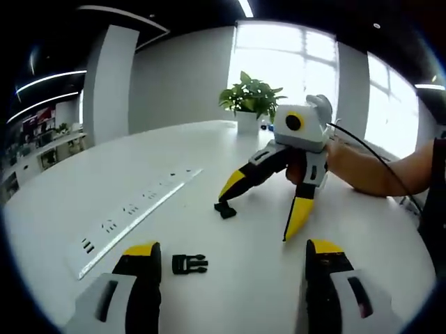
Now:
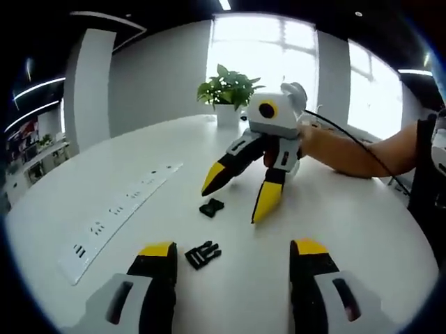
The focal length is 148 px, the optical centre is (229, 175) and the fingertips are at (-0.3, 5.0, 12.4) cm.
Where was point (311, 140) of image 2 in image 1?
[334, 155]
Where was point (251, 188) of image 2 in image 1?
[267, 199]
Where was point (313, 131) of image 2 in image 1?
[337, 146]
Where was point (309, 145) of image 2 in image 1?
[332, 160]
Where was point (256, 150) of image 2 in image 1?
[279, 162]
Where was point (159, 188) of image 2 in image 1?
[178, 191]
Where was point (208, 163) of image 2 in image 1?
[228, 171]
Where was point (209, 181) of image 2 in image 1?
[227, 188]
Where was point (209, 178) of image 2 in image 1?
[227, 185]
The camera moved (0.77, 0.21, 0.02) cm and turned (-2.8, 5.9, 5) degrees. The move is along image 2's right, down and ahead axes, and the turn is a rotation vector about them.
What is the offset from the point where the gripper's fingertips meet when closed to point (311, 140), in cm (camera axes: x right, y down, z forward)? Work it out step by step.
Same point in image 1: (334, 155)
Lens distortion: too large to triangulate
Depth by eye ≈ 25.6 cm
Right of the camera ≈ 16.2 cm
Down from the camera ≈ -7.0 cm
Offset = (right, down, depth) - fingertips = (16.2, -7.0, 25.6) - (-0.3, 5.0, 12.4) = (16.5, -12.0, 13.2) cm
Is that point where the fingertips would close? no
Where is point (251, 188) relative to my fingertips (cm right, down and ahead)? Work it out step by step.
Same point in image 1: (267, 199)
Lens distortion: small
Corrected for the turn = (267, 199) rotated by (2.8, -5.9, -5) degrees = (253, 189)
Shift in x = 253 - 251 = 2 px, too small to triangulate
Depth by eye ≈ 23.3 cm
Right of the camera ≈ 3.4 cm
Down from the camera ≈ 2.2 cm
Offset = (right, down, depth) - fingertips = (3.4, 2.2, 23.3) - (-0.3, 5.0, 12.4) = (3.7, -2.8, 10.9) cm
Is that point where the fingertips would close? no
